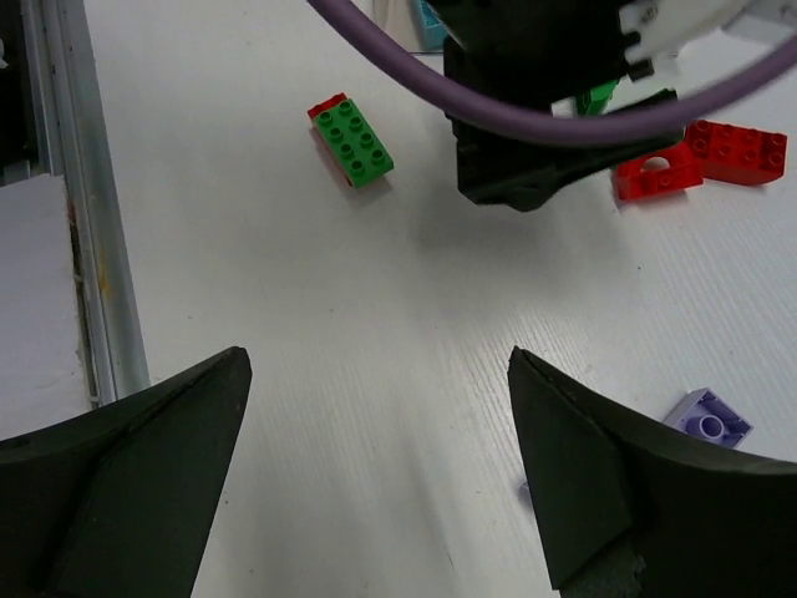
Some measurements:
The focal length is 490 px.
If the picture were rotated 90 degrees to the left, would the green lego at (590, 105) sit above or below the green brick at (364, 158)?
Above.
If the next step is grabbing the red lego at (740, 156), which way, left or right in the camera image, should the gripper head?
Right.
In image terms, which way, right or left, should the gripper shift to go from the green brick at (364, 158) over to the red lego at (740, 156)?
Right.
